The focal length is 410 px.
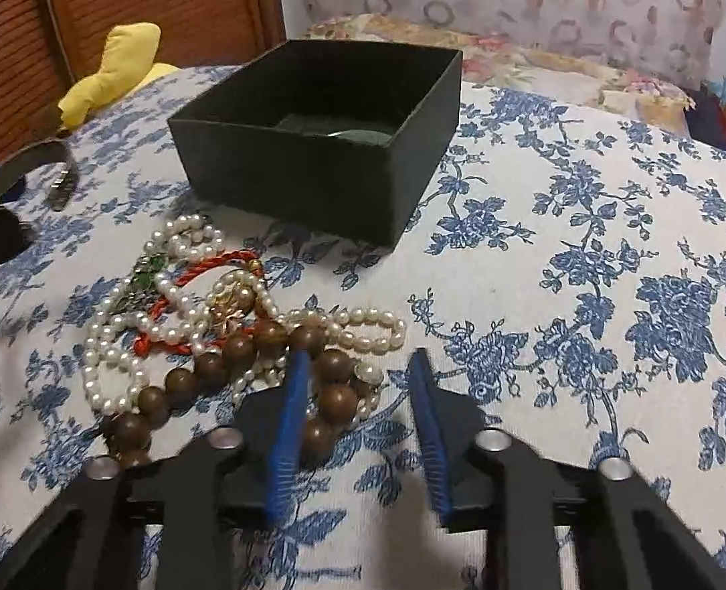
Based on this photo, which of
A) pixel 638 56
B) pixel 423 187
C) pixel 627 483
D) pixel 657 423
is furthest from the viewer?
pixel 638 56

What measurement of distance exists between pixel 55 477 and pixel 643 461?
0.753 ft

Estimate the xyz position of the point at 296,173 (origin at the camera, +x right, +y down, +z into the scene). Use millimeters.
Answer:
(-30, -54, 177)

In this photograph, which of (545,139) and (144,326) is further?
(545,139)

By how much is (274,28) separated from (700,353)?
5.517 ft

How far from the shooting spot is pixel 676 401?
0.415 feet

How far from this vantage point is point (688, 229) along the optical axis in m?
0.183

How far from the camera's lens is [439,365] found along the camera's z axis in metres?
0.151

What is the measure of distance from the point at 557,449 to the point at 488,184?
0.485 feet

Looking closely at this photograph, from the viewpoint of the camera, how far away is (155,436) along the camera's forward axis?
0.139 metres

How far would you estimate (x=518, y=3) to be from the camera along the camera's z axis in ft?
4.886

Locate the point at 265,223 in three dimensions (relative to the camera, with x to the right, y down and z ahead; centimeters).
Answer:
(-5.1, -3.7, 21.0)

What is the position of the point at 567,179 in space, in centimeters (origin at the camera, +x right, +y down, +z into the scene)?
(12.1, -6.6, 21.6)

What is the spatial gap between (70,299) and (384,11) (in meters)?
2.193

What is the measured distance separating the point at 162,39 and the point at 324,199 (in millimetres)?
1035

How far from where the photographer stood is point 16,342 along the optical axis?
0.169m

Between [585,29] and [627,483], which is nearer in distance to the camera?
[627,483]

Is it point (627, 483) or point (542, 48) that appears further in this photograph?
point (542, 48)

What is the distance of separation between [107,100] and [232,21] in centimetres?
73.1

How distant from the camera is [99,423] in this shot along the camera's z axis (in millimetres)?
128

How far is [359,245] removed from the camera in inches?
7.65

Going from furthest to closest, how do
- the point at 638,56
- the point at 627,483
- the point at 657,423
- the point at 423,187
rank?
the point at 638,56 → the point at 423,187 → the point at 657,423 → the point at 627,483

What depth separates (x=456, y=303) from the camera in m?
0.169
